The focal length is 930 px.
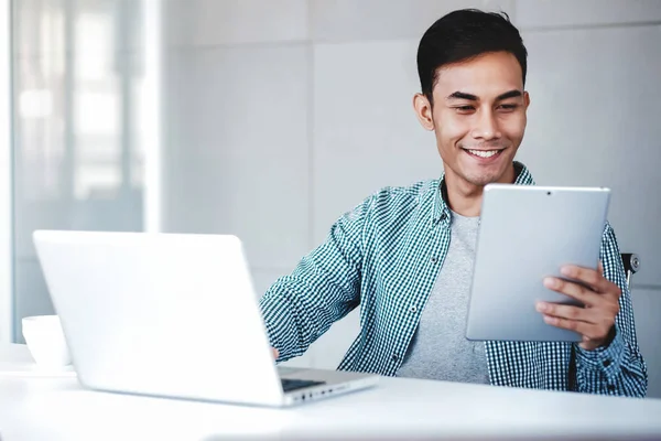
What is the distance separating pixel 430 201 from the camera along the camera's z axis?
244cm

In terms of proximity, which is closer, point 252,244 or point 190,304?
point 190,304

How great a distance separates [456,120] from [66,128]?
2250mm

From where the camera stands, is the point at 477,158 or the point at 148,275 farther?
the point at 477,158

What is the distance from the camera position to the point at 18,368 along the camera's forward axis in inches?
72.6

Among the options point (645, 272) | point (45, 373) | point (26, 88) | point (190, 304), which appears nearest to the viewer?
point (190, 304)

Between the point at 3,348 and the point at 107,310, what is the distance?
0.73m

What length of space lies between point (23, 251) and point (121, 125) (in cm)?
70

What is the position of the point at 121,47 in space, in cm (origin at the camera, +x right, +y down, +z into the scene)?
(-92, -76, 413)

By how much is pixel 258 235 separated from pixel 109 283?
2569 millimetres

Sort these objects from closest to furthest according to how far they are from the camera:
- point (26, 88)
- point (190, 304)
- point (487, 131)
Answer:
point (190, 304) < point (487, 131) < point (26, 88)

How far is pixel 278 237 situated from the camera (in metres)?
4.03

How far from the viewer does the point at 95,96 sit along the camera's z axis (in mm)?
4121

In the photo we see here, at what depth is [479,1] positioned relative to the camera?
3574 millimetres

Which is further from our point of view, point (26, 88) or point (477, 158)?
point (26, 88)

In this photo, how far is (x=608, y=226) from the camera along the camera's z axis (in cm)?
221

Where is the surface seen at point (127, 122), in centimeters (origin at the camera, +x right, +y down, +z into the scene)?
(-91, -44, 417)

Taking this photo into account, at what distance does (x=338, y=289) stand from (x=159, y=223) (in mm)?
1990

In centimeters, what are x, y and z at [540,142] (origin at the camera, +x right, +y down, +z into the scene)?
(78, -29, 348)

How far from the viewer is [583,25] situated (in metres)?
3.41

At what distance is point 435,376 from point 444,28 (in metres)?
0.88

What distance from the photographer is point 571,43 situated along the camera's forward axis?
3428 mm

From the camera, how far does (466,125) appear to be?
2.34 metres
